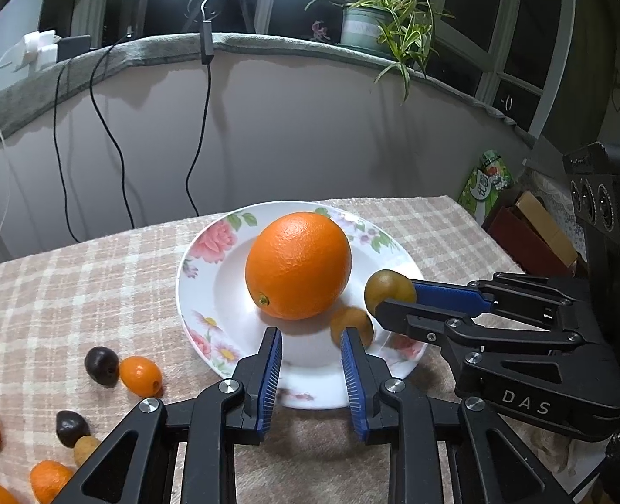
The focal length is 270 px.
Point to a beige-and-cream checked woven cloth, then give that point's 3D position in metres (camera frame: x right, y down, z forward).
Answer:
[99,281], at (-0.178, 0.022, 0.174)

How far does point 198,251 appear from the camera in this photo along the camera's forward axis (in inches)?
7.03

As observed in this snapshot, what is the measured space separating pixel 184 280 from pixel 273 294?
60mm

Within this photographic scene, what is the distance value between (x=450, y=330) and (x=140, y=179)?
1.458 ft

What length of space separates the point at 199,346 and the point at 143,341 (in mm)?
63

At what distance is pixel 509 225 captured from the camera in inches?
24.54

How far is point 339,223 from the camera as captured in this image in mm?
238

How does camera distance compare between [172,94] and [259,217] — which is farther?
[172,94]

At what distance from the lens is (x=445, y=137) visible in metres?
0.56

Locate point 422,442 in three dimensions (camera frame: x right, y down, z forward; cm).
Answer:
(2.8, 4.7, 5.0)

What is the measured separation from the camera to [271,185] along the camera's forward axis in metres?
0.47

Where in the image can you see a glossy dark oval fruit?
[102,366]

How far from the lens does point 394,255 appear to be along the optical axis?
8.49 inches

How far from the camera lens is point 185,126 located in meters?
0.34

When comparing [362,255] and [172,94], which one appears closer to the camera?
[362,255]

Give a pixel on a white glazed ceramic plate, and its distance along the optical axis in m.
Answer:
(229,307), 0.170 m

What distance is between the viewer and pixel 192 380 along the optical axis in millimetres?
140

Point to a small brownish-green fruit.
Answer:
(352, 323)

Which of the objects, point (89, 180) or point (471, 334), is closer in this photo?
point (471, 334)

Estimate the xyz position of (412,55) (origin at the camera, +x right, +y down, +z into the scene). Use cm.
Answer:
(13.9, -27.2, 27.4)

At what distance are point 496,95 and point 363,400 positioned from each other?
2220mm

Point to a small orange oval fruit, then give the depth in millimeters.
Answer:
(140, 373), 117 millimeters
